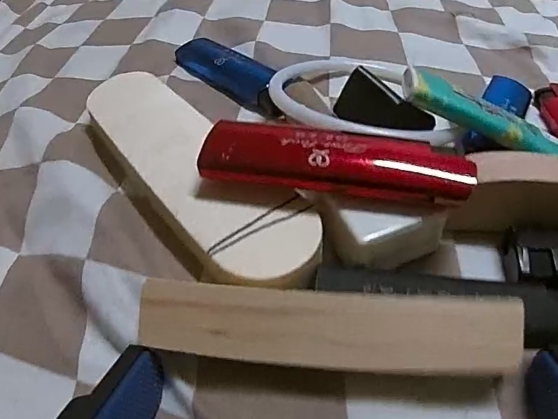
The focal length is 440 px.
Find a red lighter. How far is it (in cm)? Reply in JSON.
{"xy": [281, 155], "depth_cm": 12.4}
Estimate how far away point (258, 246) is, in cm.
11.9
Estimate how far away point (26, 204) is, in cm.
13.7
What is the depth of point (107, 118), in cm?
15.5
